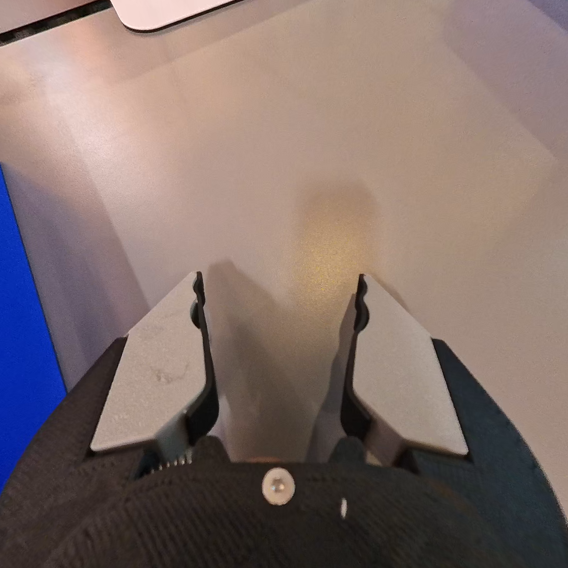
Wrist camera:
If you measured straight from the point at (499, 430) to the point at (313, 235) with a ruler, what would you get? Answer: I'd say 13.5 centimetres.
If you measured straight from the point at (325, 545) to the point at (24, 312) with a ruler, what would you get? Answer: I'd say 18.2 centimetres.
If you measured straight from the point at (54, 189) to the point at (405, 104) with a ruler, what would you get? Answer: I'd say 26.5 centimetres.
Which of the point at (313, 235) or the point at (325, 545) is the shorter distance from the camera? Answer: Pretty sure it's the point at (325, 545).
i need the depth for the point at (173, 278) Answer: 17.0 centimetres from the camera.
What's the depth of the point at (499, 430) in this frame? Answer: Depth: 6.2 centimetres.
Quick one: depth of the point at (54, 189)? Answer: Somewhere near 19.8 centimetres.
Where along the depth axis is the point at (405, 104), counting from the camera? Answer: It's roughly 21.2 centimetres from the lens.
